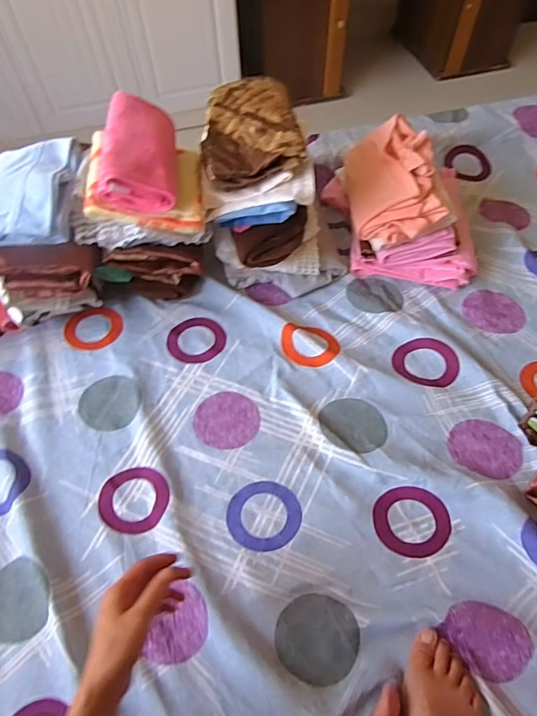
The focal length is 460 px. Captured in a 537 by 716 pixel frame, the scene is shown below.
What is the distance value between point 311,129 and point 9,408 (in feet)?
4.972

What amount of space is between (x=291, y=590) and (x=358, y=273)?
504 millimetres

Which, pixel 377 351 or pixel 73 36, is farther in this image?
pixel 73 36

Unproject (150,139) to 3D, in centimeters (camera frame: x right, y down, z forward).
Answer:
(-15.8, -29.2, 61.6)

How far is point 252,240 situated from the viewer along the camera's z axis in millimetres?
720

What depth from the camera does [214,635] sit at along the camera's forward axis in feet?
1.710

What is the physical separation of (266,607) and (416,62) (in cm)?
207.8

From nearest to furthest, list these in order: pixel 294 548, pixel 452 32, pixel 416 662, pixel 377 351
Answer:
pixel 416 662
pixel 294 548
pixel 377 351
pixel 452 32

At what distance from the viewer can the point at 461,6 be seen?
161.3cm

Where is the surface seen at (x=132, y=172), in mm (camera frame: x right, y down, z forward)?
(-170, -231, 574)

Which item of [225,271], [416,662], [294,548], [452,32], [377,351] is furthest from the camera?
[452,32]

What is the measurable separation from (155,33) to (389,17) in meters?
1.119

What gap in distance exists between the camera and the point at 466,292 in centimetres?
77.1

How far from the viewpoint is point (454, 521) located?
58.4 centimetres

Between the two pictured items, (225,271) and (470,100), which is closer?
(225,271)

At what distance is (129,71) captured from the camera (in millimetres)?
1460

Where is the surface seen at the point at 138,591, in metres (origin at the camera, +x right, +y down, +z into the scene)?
(-0.122, 0.220, 0.433)

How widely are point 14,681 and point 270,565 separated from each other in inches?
11.96

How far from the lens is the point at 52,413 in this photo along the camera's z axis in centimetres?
67.6

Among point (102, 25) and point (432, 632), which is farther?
point (102, 25)

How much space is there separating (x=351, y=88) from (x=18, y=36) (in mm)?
1135

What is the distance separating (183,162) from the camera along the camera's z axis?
2.229 feet

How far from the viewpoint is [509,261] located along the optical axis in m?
0.799
